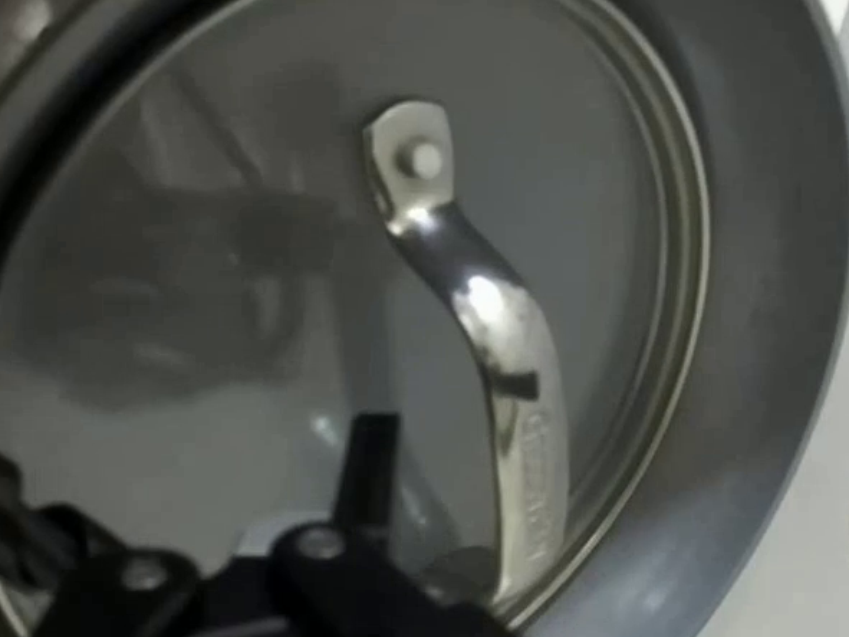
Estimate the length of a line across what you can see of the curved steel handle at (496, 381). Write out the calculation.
Real size ≈ 9.4 cm
Edges: (419, 101), (548, 568)
Size in the image = √((548 − 419)² + (568 − 101)²) = 484 px
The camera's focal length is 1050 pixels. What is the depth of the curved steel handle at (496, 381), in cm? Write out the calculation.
Depth = focal length × real size ÷ size in the image = 1050 × 9.4 ÷ 484 = 20.4 cm
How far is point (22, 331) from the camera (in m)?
0.164
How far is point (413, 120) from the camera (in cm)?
18.7
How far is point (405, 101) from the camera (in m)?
0.186
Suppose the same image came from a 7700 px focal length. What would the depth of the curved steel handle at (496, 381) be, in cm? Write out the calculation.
Depth = focal length × real size ÷ size in the image = 7700 × 9.4 ÷ 484 = 149.5 cm
